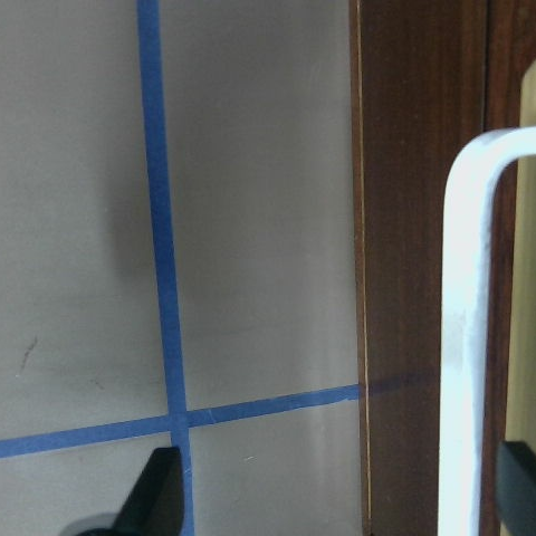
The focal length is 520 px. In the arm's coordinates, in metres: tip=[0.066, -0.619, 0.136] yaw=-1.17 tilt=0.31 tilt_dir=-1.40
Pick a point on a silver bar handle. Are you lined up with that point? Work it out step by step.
Silver bar handle: pixel (467, 336)
Where the gripper would land: (245, 330)
Error right in the picture ≈ 0.033 m
Error up in the picture ≈ 0.040 m
Picture right, in the arm's axes = (cos(yaw), sin(yaw)) = (cos(-1.17), sin(-1.17)) = (0.390, -0.921)
Picture up, in the arm's axes = (-sin(yaw), cos(yaw)) = (0.921, 0.390)
Move = error right · picture right + error up · picture up = 0.033 · (0.390, -0.921) + 0.040 · (0.921, 0.390) = (0.050, -0.015) m
Goal = tip + move = (0.066, -0.619) + (0.050, -0.015) = (0.116, -0.634) m
Length of the move = √(0.050² + (-0.015)²) = 0.052 m
Lined up (within 0.02 m)? 0.052 ≥ 0.02, so no
